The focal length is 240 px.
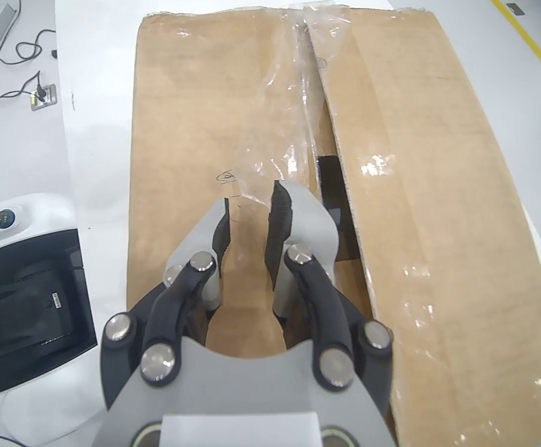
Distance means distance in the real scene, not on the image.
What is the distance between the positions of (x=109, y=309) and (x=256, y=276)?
233 mm

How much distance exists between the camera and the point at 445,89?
0.533ft

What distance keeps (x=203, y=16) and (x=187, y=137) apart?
0.095 meters

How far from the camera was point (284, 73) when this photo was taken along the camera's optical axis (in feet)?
0.482

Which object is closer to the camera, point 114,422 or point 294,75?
point 114,422

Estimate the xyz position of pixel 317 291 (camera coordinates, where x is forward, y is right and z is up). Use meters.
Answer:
(0.074, 0.013, -0.021)

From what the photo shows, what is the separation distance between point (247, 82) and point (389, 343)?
152mm

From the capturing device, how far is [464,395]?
4.71 inches

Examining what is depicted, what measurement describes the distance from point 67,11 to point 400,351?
638 mm

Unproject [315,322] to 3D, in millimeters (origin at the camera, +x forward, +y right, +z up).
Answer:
(68, 12, -28)

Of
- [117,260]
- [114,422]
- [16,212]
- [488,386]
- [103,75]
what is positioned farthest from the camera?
[16,212]

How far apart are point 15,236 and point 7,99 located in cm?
93.4

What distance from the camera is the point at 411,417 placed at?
113 mm

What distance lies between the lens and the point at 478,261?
13.6 cm

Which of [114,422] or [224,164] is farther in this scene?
[224,164]

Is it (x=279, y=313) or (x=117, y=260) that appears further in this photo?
(x=117, y=260)

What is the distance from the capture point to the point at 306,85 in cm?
14.7

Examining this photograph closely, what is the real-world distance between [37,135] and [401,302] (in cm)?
134.7

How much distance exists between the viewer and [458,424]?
0.382 ft

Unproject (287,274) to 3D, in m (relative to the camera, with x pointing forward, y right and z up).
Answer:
(0.081, 0.005, -0.017)

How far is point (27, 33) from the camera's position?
931 mm

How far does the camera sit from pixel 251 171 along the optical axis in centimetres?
13.1

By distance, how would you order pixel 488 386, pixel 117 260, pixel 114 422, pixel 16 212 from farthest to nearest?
pixel 16 212 → pixel 117 260 → pixel 488 386 → pixel 114 422
